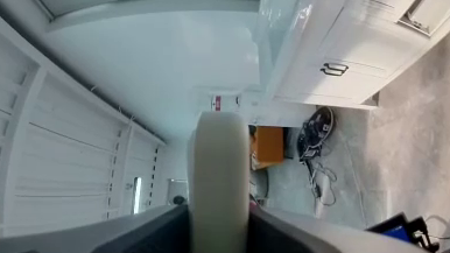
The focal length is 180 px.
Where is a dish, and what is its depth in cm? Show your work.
Position in the image: (219, 173)
Endpoints: (188, 202), (249, 203)
Apparent size = √((249 - 188)² + (203 - 202)²) = 61 px
Real size ≈ 3.3 cm
Distance from the camera = focal length × real size / apparent size = 180 × 3.3 / 61 = 9.7 cm
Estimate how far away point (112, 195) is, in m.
2.689
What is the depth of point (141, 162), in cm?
376.8
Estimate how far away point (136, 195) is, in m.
3.102
